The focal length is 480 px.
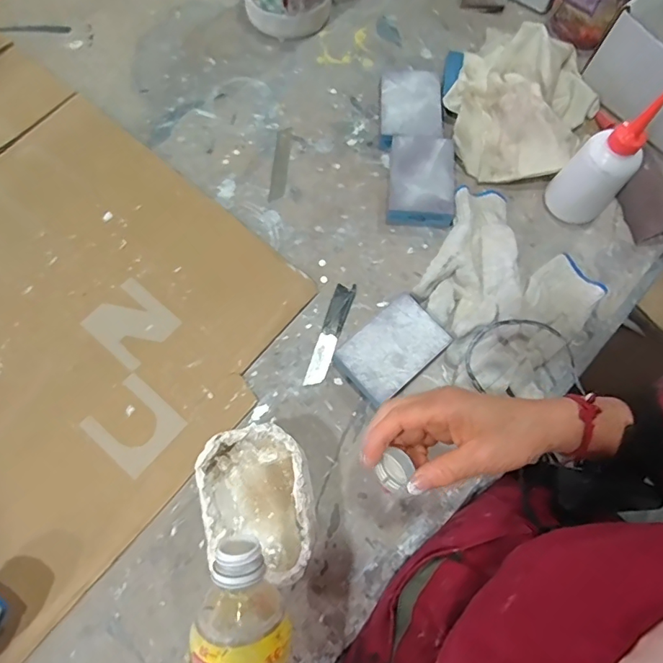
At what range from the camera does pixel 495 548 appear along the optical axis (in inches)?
14.08

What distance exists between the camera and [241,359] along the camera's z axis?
1.538 ft

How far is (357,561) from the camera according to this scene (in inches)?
16.59

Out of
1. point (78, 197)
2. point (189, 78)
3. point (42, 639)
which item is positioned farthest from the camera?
point (189, 78)

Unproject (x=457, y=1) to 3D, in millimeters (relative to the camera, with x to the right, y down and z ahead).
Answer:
(171, -448, 645)

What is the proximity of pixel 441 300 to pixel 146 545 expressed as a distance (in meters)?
0.357

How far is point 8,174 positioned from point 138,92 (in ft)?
0.568

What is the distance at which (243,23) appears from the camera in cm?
60.3

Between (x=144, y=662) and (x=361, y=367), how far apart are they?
12.08 inches

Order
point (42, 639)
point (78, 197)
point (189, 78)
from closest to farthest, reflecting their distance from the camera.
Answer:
point (42, 639) → point (78, 197) → point (189, 78)

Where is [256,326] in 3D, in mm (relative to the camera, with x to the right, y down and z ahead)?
(-76, -5, 478)

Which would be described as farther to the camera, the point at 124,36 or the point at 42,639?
the point at 124,36

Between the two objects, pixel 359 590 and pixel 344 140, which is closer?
pixel 359 590

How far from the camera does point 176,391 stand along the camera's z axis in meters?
0.458

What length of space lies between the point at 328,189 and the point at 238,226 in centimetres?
11.1

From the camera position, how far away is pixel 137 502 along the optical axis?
1.410ft

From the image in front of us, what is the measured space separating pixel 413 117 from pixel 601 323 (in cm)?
30.9

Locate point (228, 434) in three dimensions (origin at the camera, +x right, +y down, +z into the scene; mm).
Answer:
(-80, 80, 366)

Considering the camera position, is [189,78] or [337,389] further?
[189,78]

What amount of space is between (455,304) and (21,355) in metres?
0.432

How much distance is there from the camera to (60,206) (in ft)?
1.676

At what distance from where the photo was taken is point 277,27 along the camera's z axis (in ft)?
1.914

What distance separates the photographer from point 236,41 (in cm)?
59.8
